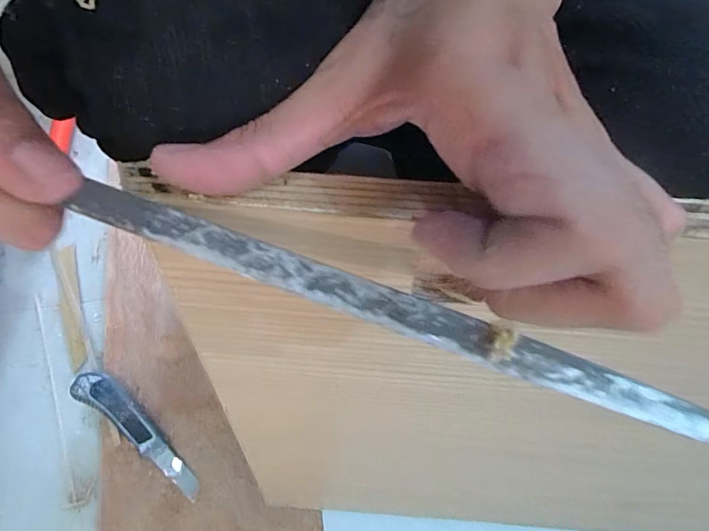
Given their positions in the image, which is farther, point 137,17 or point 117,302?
point 117,302

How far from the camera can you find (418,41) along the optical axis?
10.4 cm

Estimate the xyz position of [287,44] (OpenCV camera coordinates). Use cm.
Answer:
(-1.9, -6.3, 11.7)

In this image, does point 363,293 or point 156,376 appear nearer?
point 363,293

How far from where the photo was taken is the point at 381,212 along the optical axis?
0.394ft

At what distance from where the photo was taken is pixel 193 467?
423mm

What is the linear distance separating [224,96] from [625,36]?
0.205m

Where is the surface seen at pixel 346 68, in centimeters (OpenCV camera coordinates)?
(-0.2, -5.6, 11.8)

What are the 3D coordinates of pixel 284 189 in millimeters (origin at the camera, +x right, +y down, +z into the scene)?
(-21, -23, 124)

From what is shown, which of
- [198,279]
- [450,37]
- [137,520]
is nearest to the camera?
[450,37]

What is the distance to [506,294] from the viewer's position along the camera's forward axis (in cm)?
9.5

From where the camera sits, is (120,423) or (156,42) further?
(120,423)

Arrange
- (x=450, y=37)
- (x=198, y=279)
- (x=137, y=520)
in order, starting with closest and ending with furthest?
(x=450, y=37) → (x=198, y=279) → (x=137, y=520)

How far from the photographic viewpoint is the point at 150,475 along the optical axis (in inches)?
16.52

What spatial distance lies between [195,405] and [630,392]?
0.440 m

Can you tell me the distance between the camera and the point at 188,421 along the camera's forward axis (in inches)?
17.36

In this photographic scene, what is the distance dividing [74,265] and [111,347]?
0.132 m

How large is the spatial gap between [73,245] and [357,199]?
1.808 feet

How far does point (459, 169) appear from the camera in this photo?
0.094 metres

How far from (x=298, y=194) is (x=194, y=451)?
1.324 ft

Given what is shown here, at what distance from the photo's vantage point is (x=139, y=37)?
109 mm

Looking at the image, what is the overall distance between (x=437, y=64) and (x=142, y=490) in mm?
482

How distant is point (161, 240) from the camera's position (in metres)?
0.109
